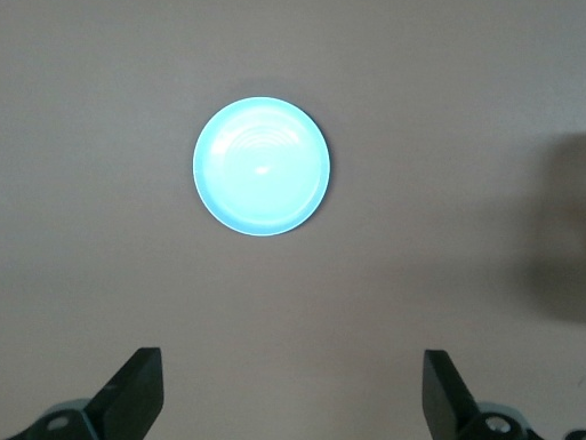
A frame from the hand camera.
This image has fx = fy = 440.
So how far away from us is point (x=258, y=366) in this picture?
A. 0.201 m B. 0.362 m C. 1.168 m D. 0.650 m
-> D
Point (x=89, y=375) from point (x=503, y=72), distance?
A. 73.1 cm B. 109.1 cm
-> A
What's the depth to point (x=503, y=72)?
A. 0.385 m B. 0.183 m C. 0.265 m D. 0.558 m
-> D
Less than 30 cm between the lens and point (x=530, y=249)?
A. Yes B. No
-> B
